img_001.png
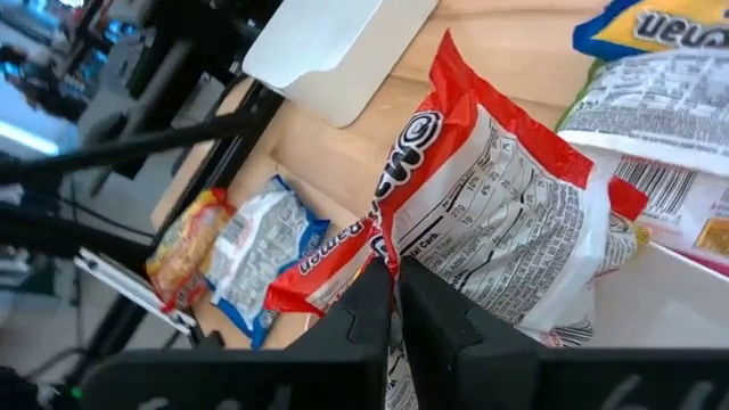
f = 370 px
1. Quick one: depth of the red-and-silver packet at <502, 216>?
10.6 cm
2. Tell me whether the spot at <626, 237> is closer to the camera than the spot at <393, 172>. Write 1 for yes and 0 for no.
0
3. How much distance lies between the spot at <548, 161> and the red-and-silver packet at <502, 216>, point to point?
2.6 cm
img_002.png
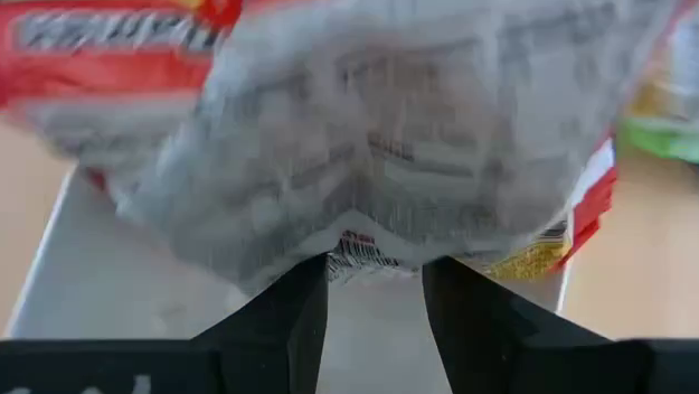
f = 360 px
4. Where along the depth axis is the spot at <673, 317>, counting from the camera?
16.7 cm
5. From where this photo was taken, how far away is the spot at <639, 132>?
14.1 cm
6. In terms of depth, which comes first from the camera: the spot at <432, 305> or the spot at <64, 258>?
the spot at <432, 305>
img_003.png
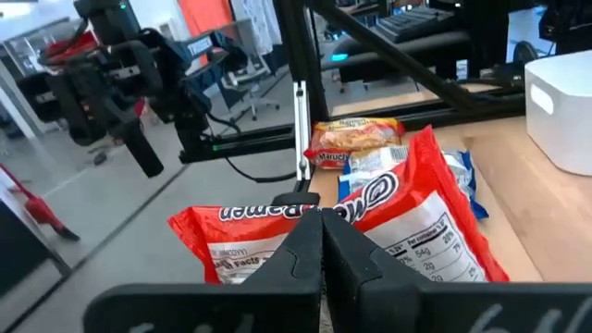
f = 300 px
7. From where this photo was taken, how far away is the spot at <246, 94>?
394.0 cm
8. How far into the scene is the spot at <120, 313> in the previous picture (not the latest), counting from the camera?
15.9 cm
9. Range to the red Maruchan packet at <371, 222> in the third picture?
11.4 cm
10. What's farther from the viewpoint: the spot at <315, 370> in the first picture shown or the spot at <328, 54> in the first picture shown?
the spot at <328, 54> in the first picture shown
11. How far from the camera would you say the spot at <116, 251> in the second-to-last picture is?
16.2 cm
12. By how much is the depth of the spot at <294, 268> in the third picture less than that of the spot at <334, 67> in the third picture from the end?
26.7 cm
